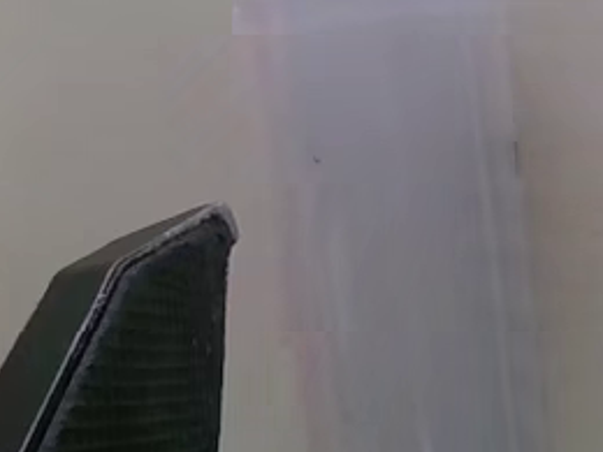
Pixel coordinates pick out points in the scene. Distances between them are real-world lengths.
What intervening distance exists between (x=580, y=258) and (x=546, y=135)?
0.019 m

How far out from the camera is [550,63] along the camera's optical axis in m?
0.131

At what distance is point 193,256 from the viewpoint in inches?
3.74

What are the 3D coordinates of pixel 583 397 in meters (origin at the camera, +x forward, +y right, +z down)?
(0.137, 0.043, 0.026)

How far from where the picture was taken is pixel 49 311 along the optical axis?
0.264ft

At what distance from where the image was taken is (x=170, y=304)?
0.089m

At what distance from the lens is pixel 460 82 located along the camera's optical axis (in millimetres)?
128

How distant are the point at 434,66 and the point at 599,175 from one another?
0.100 ft

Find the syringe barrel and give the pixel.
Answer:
(402, 283)

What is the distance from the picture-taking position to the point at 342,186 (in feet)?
0.417

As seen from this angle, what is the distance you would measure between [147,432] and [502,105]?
7.5 cm

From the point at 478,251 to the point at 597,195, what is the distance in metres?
0.020

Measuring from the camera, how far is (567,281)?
0.445 feet

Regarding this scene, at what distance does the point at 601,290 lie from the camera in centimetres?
13.4

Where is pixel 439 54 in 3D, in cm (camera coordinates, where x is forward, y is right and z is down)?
(12.7, 1.9, -2.4)
